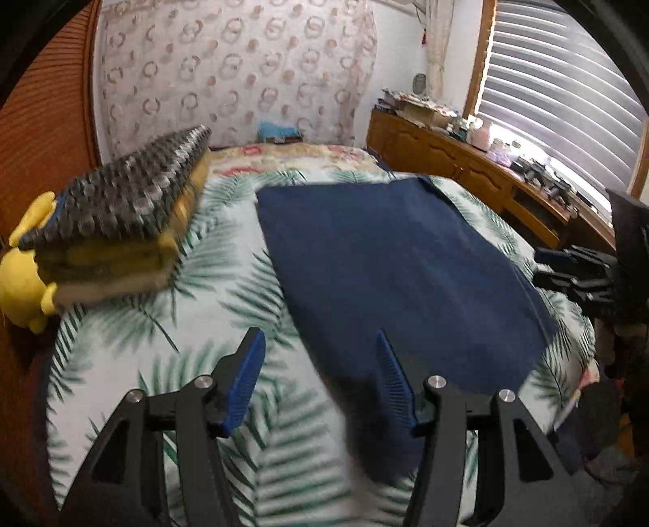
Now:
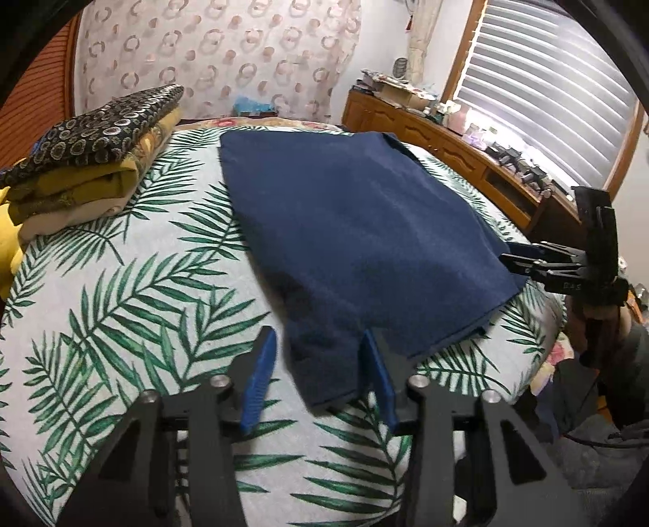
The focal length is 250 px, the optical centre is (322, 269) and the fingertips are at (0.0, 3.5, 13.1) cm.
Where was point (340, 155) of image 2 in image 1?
[380, 211]
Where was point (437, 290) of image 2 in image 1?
[474, 365]
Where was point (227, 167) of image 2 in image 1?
[268, 231]
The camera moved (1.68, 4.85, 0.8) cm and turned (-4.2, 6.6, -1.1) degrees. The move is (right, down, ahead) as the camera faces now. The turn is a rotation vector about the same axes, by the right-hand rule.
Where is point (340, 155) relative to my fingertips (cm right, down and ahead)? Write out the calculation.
Same point in image 1: (380, 211)
Lens distortion: too large to triangulate
Estimated depth ≈ 26.2 cm
Right of the camera ≈ 2.0 cm
Down from the camera ≈ -13.0 cm
From the fingertips = (right, down, depth) − fingertips = (2.0, -13.0, 26.2) − (0.0, 3.5, 13.1) = (2.0, -16.5, 13.1) cm
Between the fingers? no
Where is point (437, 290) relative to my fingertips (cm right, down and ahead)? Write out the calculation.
Same point in image 1: (474, 365)
Lens distortion: too large to triangulate
Estimated depth ≈ 15.2 cm
Right of the camera ≈ 7.6 cm
Down from the camera ≈ 1.4 cm
From the fingertips = (right, down, depth) − fingertips = (7.6, 1.4, 15.2) − (0.0, 3.5, 13.1) = (7.6, -2.1, 2.1) cm
Between the fingers? no
